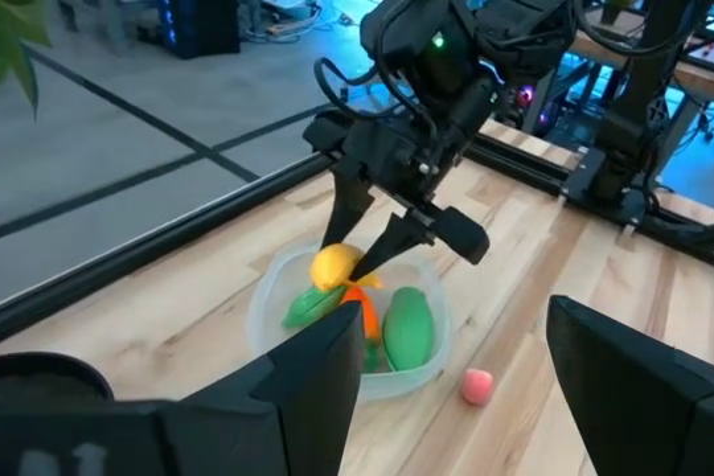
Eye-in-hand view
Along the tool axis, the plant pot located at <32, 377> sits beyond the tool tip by 11.2 centimetres.
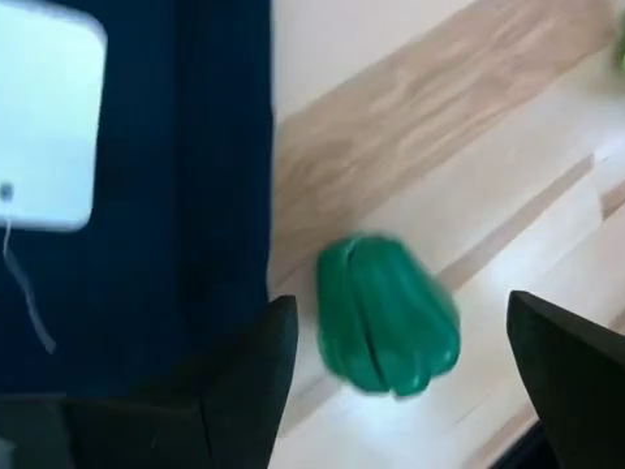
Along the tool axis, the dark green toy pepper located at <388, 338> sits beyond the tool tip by 1.4 centimetres.
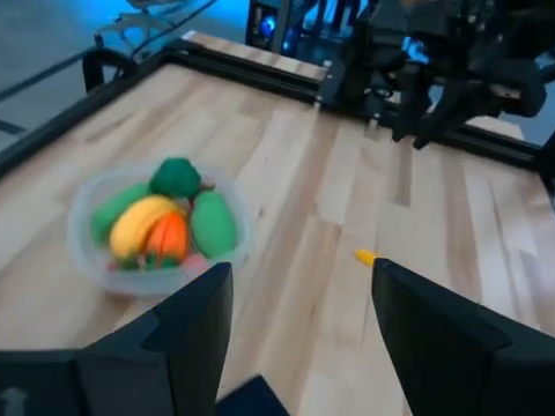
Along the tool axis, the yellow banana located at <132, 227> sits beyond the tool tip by 24.9 centimetres.
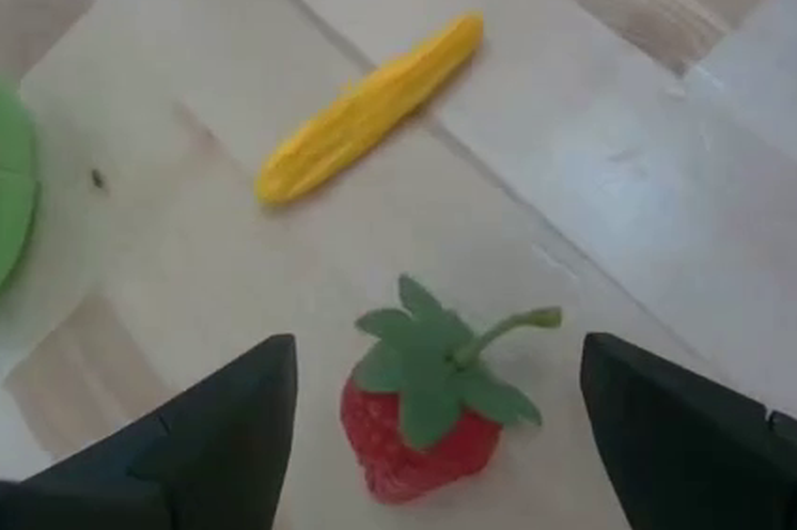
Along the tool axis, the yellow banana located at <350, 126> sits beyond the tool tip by 5.5 centimetres.
